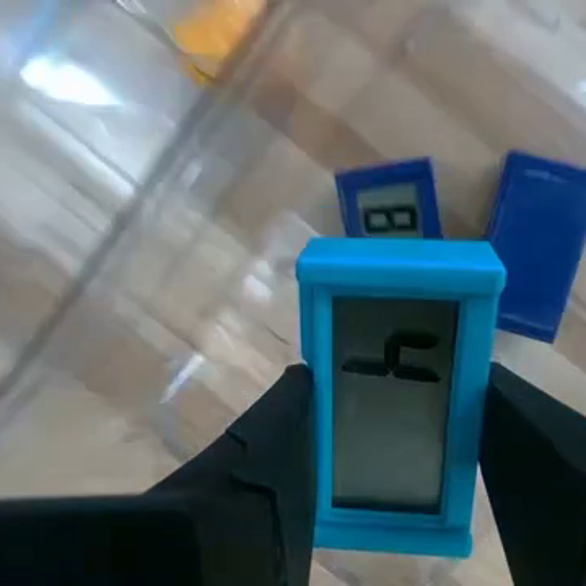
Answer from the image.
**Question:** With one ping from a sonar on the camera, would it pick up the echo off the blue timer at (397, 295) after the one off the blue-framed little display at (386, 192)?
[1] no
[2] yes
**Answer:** 1

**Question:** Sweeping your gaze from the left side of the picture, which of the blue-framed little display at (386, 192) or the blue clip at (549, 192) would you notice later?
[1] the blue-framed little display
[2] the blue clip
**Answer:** 2

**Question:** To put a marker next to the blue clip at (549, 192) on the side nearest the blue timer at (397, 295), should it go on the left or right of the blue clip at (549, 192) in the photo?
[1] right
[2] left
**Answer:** 2

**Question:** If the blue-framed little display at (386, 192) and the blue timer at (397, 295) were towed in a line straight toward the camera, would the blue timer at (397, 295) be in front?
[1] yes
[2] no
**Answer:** 1

